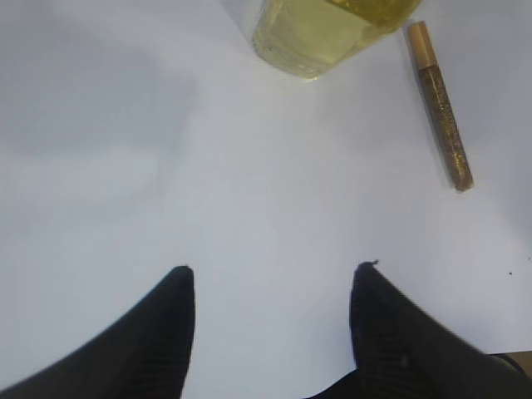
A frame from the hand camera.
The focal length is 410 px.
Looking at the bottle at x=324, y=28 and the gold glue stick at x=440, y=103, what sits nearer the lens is the bottle.
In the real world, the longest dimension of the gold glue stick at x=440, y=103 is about 13.1 cm.
